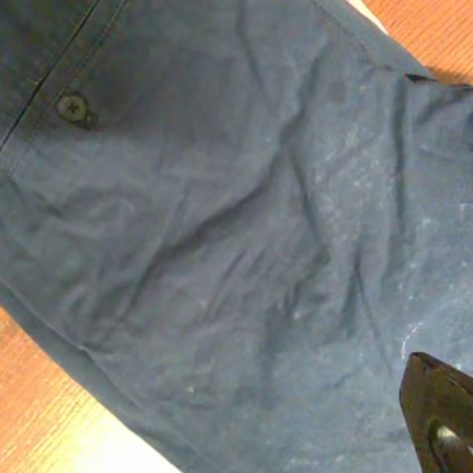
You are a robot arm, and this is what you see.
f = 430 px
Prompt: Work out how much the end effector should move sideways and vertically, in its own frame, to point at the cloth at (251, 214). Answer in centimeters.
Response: right by 3.6 centimeters, down by 2.2 centimeters

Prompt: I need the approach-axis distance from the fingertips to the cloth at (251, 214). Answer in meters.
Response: 0.161 meters

